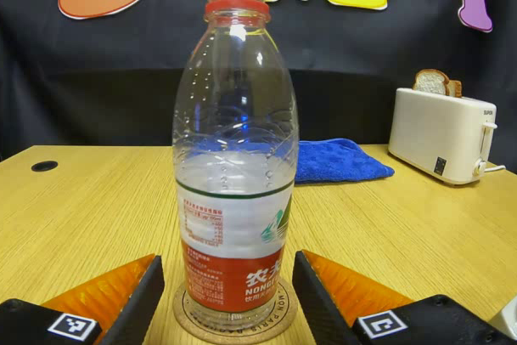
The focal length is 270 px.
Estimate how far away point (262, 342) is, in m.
0.12
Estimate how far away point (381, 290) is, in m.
0.09
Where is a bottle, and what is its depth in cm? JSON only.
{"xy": [236, 114], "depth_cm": 9.5}
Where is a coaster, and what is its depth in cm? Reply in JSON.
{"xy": [273, 324], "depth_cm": 13.0}
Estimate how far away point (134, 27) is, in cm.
46.3
